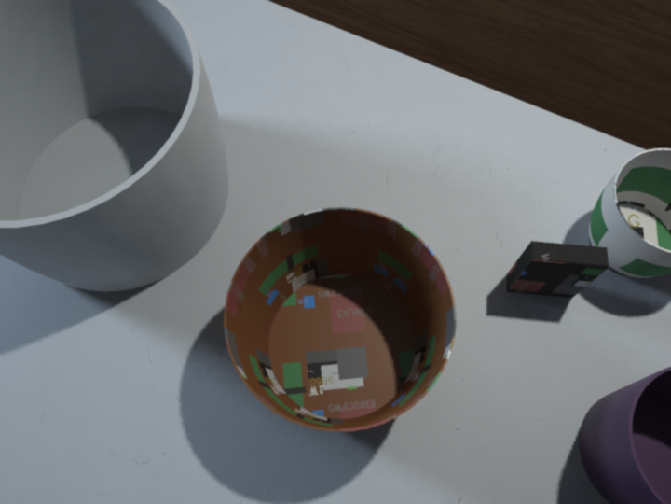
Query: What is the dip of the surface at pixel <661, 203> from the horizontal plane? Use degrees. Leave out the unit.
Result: 75
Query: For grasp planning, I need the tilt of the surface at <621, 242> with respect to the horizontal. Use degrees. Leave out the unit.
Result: 88
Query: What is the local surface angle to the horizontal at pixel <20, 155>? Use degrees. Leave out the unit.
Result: 81
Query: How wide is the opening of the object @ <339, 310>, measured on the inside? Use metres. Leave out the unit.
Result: 0.11
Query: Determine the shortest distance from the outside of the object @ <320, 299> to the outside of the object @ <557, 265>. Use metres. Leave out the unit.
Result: 0.05
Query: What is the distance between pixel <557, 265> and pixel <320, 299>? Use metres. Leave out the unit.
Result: 0.13
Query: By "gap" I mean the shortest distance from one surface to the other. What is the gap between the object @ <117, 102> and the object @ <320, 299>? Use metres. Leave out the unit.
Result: 0.05
